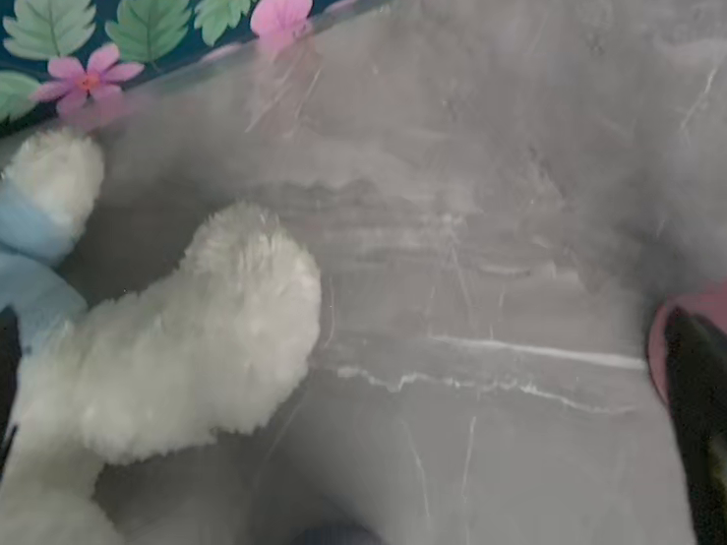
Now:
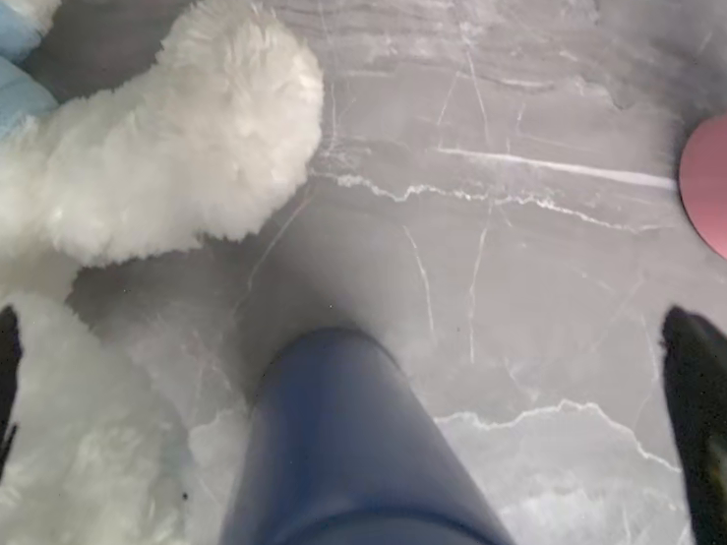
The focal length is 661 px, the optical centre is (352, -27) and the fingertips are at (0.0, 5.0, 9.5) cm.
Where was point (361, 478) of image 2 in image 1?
out of view
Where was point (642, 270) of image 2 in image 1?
[623, 453]
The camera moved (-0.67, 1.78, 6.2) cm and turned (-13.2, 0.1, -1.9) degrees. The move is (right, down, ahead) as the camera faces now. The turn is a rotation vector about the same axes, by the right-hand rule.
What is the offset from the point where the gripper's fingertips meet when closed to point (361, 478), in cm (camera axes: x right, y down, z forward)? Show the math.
In image 1: out of view, so can't triangulate
Depth by eye ≈ 13.9 cm
Right of the camera ≈ 0.2 cm
Down from the camera ≈ 10.0 cm
Offset = (right, down, depth) - fingertips = (0.2, 10.0, 13.9) - (0.0, 5.0, 9.5) = (0.2, 5.0, 4.4) cm
Is that point where the fingertips would close? no
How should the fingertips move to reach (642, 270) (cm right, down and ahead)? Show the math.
In image 1: (623, 453)
Lens distortion: small
With the camera's turn undone = (623, 453) rotated by (13.2, -0.1, 1.9) degrees = (577, 258)
Shift in x = 577 - 642 = -65 px
Pixels from centre = 577 - 352 = 225 px
Depth = (focal length × move right - pixels from centre × move ahead) / shift = (661 × (-0.67) - 225 × 6.2) / (-65) = (-442.87 - 1395) / (-65) = -1837.87 / (-65) = 28.3 cm
Right of the camera ≈ 12.5 cm
Down from the camera ≈ 11.9 cm
Offset = (right, down, depth) - fingertips = (12.5, 11.9, 28.3) - (0.0, 5.0, 9.5) = (12.5, 6.9, 18.8) cm
Is that point where the fingertips would close? no
